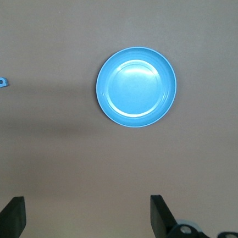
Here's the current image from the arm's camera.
I need the actual distance from the surface at <230, 53> to the blue plate at <136, 87>, not the on-screen one. Use m. Reply in plain English.
About 0.247 meters apart.
Estimate the distance that separates the surface at <22, 152> and the surface at <219, 55>. Use m. Reply in plain English.
Best guess: 0.574 meters.
Estimate how far from the lens the blue plate at <136, 87> is. Use m. Reply in plain English.
About 0.546 meters.
how far the surface at <28, 73> from the surface at <94, 234>
Use m. Reply in plain English.
Close to 0.513 meters.
Need depth of the surface at <219, 55> from the camera. Use m. Reply in plain English.
The camera is 0.549 meters from the surface at <219, 55>.
